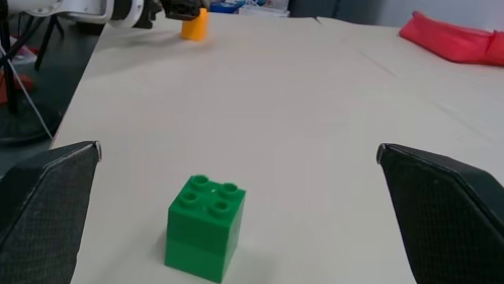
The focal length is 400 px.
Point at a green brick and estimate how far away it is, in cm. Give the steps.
Location: (205, 213)
Edge pixels: (190, 272), (215, 182)
Size in pixels = sqrt((215 - 190)**2 + (272 - 182)**2) = 93 px
Actual size ~ 4.7 cm
Distance from the camera = focal length * actual size / size in pixels = 400 * 4.7 / 93 = 20.2 cm
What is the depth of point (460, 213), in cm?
7.0
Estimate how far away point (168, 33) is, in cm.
59.6
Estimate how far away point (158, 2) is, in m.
0.507
